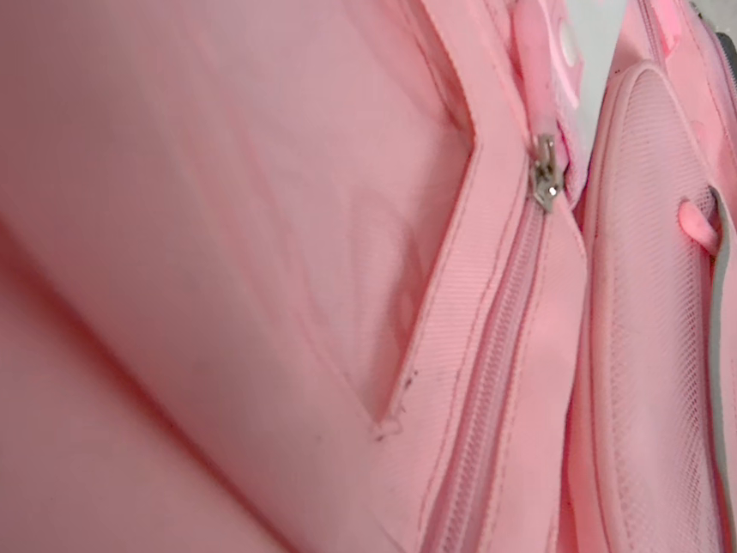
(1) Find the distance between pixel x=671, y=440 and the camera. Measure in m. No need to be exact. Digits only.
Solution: 0.16
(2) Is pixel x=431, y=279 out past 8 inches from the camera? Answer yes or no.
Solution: No.
